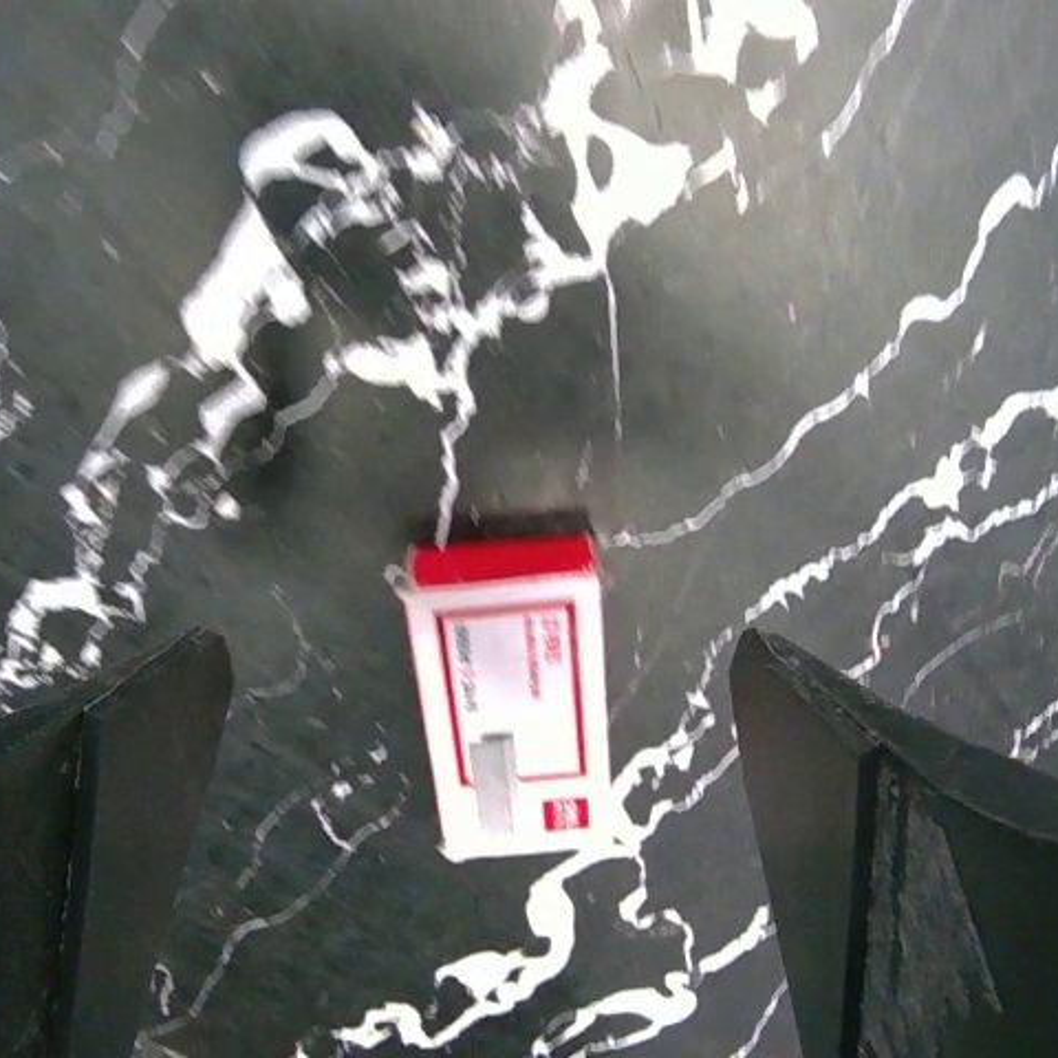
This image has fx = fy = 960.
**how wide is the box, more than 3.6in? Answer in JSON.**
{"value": false}

